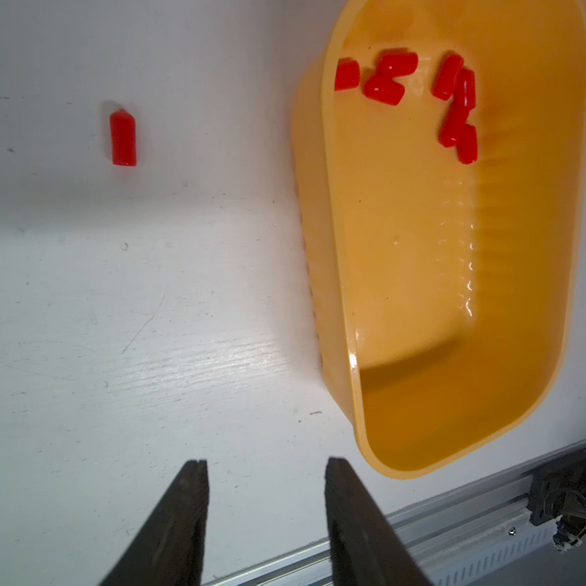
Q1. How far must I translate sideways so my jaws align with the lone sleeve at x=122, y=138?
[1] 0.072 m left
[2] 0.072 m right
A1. 1

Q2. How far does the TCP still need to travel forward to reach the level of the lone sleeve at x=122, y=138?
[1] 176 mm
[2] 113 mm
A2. 2

